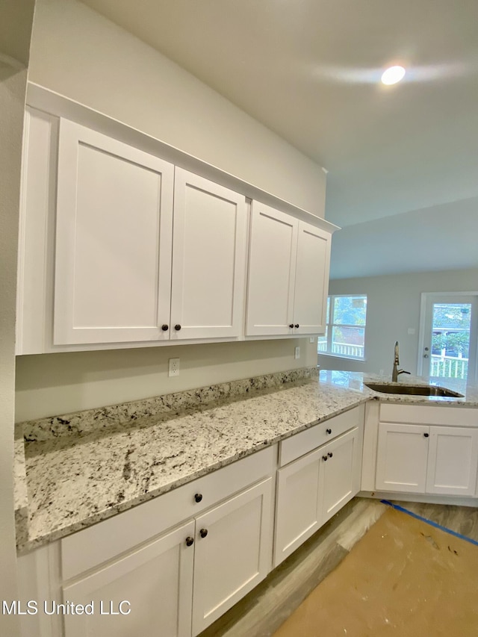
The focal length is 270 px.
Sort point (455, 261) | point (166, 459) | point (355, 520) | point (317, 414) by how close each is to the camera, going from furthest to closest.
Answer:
point (455, 261)
point (355, 520)
point (317, 414)
point (166, 459)

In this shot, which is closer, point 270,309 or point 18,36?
point 18,36

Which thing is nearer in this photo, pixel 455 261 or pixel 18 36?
pixel 18 36

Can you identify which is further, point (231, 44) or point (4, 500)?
point (231, 44)

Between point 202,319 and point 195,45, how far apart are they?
1.40m

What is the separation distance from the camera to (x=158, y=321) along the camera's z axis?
4.11 ft

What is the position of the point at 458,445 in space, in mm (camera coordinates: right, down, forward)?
(1713, 989, 2096)

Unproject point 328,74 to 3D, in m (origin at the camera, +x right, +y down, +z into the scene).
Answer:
(0.50, -1.35, 1.49)

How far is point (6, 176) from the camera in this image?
23.9 inches

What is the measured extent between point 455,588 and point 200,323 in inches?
81.7

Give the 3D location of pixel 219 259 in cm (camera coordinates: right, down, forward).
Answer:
(-10, -33, 148)

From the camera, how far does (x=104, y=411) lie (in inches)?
51.6

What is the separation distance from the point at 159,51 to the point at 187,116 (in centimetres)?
30

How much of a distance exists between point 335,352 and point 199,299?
228 inches

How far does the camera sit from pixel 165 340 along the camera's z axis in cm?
128

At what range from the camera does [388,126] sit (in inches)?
74.4

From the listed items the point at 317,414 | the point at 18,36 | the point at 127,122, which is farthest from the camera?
the point at 317,414

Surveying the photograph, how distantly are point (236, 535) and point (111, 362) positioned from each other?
100cm

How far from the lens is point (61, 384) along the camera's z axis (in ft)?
3.98

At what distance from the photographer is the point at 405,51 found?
4.39ft

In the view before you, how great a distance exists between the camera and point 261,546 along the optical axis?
134 cm

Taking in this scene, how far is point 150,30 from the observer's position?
1303 millimetres

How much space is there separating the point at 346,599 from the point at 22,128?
2.36 meters
